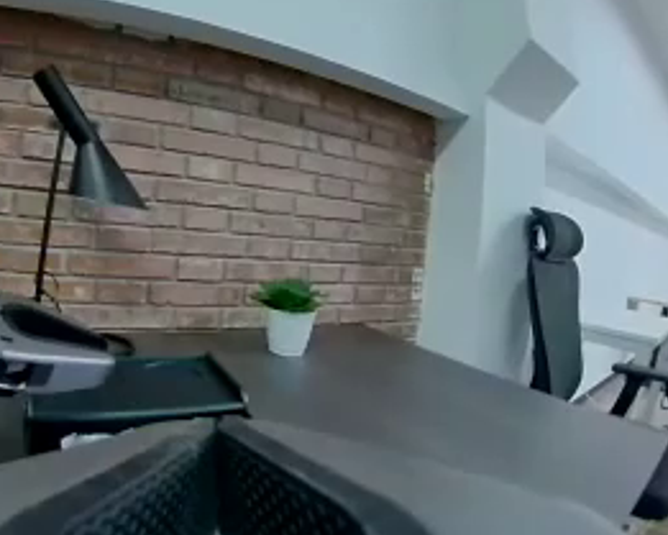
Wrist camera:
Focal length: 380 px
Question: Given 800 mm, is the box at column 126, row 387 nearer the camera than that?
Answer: Yes.

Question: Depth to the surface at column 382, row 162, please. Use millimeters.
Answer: 1181

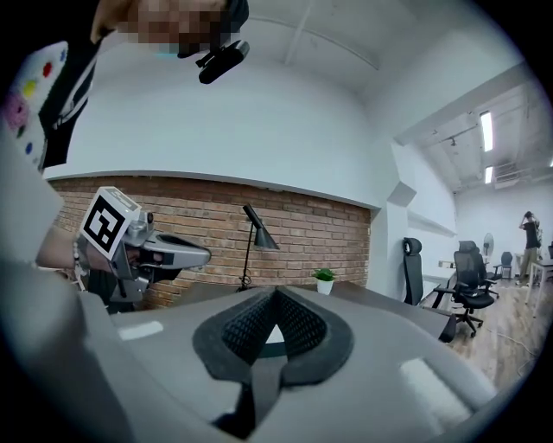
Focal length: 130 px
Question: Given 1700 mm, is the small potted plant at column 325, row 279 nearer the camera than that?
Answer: Yes.

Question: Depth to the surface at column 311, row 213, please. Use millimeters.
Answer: 992

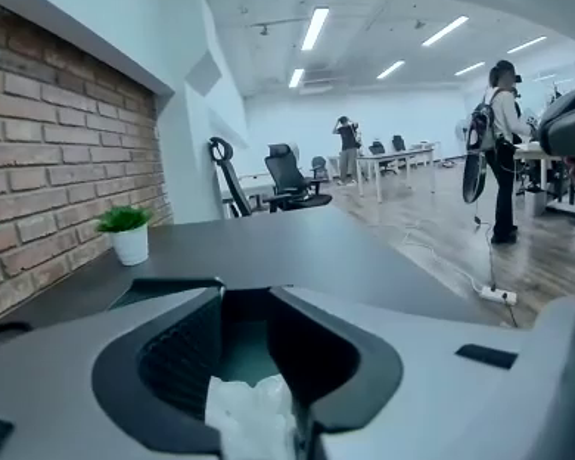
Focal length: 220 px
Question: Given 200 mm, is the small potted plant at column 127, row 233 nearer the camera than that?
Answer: No.

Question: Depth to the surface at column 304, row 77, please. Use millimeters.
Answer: 4213

